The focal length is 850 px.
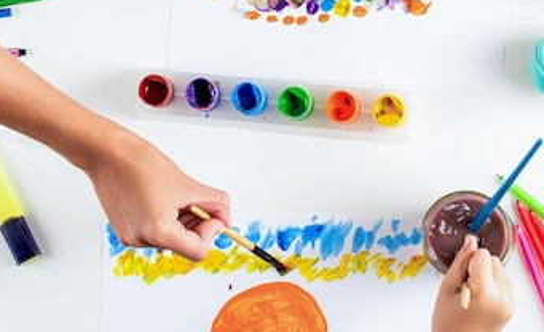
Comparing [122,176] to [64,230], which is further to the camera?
[64,230]

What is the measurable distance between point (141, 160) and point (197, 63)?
24cm

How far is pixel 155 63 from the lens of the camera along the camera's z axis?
111 cm

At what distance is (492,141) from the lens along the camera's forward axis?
3.47ft

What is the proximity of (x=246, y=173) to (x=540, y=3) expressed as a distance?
0.43 m

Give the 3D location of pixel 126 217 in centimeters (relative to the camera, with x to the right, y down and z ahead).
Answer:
(-16, 6, 92)

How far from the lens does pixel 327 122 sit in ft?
3.53

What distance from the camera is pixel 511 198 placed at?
106 cm

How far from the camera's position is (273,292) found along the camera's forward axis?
3.56 ft

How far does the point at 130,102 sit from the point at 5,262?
27 cm

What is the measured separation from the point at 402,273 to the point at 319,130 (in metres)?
0.21

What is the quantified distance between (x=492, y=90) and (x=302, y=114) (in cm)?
24

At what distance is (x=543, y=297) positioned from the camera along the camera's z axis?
3.43ft

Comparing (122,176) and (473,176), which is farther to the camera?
(473,176)

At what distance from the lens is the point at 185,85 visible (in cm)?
109

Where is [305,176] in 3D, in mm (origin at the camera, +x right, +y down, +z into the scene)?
(43, 13, 1083)

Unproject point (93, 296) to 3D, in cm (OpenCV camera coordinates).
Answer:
(-23, 17, 111)

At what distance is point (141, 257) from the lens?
1.10m

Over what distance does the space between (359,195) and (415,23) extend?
0.75 feet

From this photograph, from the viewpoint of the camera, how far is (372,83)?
3.51 feet

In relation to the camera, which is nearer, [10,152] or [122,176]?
[122,176]
